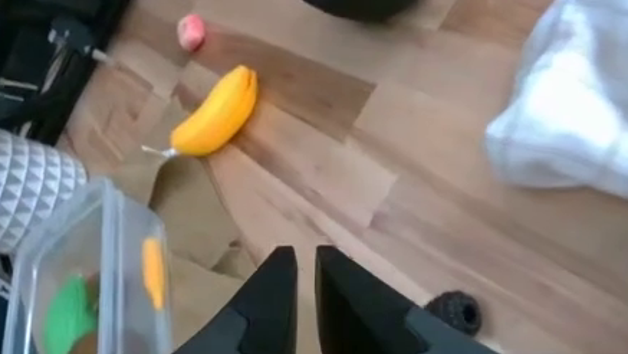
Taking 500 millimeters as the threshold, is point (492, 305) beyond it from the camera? Nope
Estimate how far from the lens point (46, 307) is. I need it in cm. 40 centimeters
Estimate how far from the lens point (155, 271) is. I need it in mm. 363 millimeters
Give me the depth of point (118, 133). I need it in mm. 510 millimeters
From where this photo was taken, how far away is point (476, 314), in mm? 218 millimeters
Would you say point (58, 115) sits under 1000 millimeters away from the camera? Yep
